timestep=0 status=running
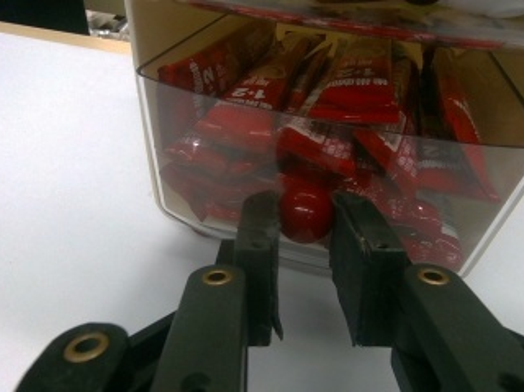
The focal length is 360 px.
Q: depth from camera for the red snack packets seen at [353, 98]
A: ~91 millimetres.
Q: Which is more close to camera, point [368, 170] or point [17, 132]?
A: Point [368, 170].
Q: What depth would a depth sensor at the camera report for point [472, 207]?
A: ~112 millimetres.
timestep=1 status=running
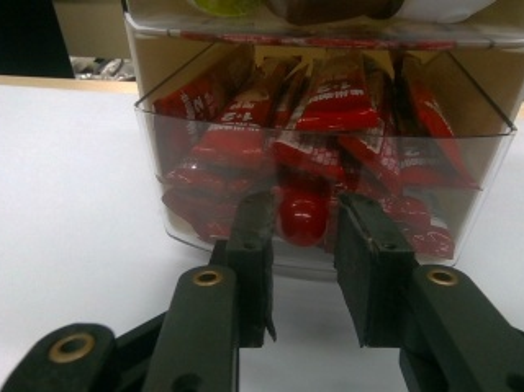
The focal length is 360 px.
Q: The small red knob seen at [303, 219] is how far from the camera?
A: ~90 millimetres.
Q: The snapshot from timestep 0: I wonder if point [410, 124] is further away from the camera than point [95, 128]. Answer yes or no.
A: No.
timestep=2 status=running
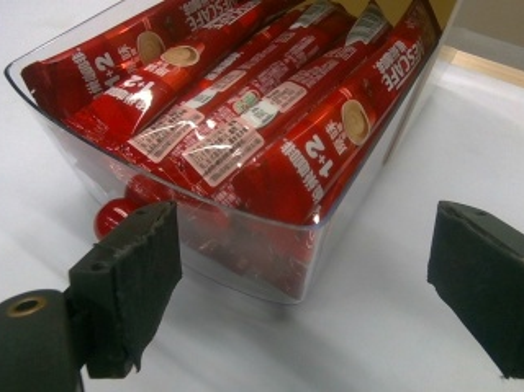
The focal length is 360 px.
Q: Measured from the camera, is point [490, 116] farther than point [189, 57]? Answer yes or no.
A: Yes.
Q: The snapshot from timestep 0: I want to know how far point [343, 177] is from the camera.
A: ~92 millimetres.
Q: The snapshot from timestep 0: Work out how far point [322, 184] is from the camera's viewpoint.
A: ~94 millimetres.
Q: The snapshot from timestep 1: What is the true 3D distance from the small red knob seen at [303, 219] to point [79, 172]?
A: ~202 millimetres.
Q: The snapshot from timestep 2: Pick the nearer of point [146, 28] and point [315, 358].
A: Point [315, 358].
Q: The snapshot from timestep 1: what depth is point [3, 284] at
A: ~167 millimetres.
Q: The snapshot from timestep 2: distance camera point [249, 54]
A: ~163 millimetres.
